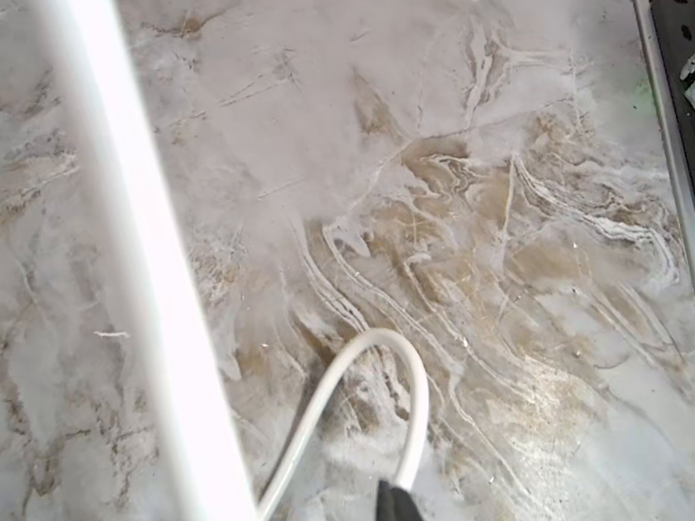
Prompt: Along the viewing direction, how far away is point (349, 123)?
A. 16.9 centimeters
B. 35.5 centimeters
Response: B

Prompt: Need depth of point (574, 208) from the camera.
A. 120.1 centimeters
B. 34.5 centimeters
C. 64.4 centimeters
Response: B

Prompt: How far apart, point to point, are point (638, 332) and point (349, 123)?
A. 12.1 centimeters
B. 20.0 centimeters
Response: B

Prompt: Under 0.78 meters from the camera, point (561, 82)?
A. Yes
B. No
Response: A

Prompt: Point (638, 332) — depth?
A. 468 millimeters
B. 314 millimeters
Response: B

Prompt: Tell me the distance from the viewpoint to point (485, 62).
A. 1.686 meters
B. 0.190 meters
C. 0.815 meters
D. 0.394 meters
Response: D

